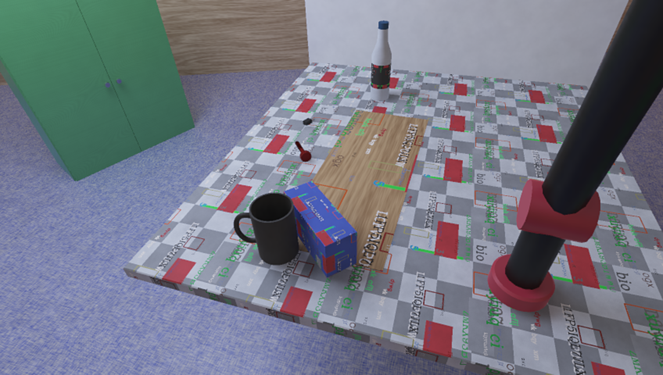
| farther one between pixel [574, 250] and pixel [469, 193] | pixel [469, 193] |
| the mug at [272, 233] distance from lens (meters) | 0.618 |
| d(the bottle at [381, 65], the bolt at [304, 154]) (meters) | 0.406 |
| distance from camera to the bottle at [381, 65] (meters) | 1.097 |
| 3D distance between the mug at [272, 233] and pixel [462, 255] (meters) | 0.351 |
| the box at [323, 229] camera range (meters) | 0.622 |
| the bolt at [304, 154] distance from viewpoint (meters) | 0.906 |
